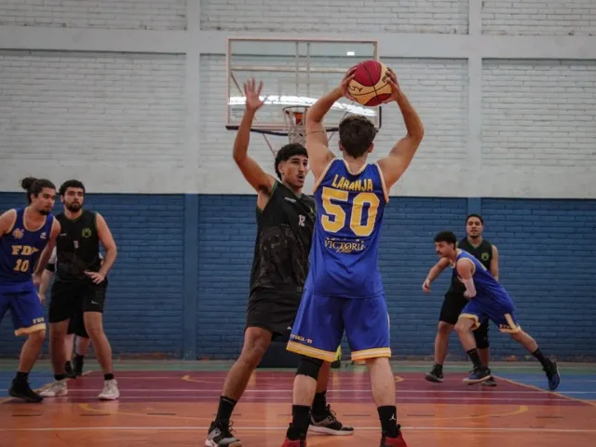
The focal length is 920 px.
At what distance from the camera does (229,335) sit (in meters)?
16.5

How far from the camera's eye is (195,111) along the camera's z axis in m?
16.7

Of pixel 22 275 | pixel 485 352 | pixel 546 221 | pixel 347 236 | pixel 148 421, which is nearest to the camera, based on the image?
pixel 347 236

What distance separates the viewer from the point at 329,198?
17.7ft

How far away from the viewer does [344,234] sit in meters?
5.38

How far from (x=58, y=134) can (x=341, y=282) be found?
12.4 metres

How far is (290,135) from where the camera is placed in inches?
549

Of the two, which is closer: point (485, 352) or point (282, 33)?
point (485, 352)

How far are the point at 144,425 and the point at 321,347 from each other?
266cm

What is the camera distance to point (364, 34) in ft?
55.0

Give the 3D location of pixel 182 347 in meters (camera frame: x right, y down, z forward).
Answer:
(-2.06, 2.22, 16.58)

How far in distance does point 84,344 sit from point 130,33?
21.5 feet

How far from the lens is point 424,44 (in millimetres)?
16740

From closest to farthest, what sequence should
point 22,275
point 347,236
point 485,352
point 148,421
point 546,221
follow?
point 347,236 < point 148,421 < point 22,275 < point 485,352 < point 546,221

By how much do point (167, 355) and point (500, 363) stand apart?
5.90 meters

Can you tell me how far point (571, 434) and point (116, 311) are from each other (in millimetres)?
10872

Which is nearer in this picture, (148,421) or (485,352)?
(148,421)

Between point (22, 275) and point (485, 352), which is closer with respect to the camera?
point (22, 275)

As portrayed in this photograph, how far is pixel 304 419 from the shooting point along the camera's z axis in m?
5.29

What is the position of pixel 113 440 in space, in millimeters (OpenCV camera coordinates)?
(-1303, 1527, 6546)

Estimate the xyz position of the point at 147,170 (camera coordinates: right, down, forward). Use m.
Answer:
(-2.68, -0.94, 16.56)

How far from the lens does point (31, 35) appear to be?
1660 cm

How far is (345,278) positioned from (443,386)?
6.59m
